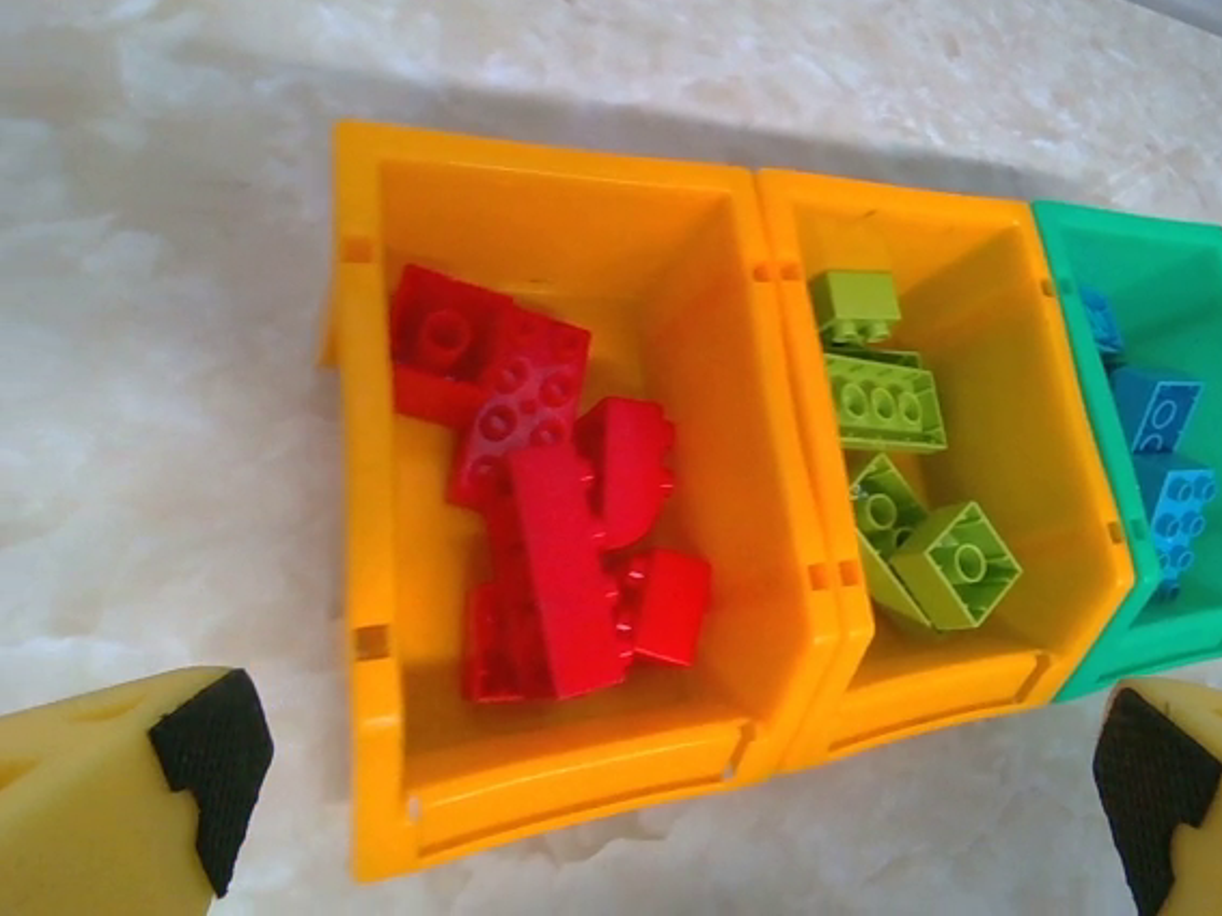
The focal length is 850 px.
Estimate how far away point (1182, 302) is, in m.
0.37
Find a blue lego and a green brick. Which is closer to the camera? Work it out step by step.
Blue lego: at (1156, 399), depth ≈ 35.6 cm
Green brick: at (955, 565), depth ≈ 28.7 cm
Depths: 28.7 < 35.6
Answer: green brick
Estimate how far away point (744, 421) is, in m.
0.24
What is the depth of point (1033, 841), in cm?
32.6
